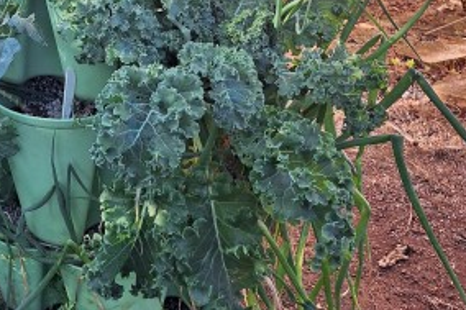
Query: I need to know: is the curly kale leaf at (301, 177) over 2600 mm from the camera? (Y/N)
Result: N.
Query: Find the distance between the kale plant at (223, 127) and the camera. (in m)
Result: 1.158 m.
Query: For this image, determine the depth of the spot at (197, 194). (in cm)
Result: About 117.2 cm.
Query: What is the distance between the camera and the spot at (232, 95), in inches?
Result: Looks like 45.4 in.
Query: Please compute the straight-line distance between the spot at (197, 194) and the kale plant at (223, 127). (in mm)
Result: It's about 77 mm.
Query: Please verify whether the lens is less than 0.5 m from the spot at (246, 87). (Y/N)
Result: N.
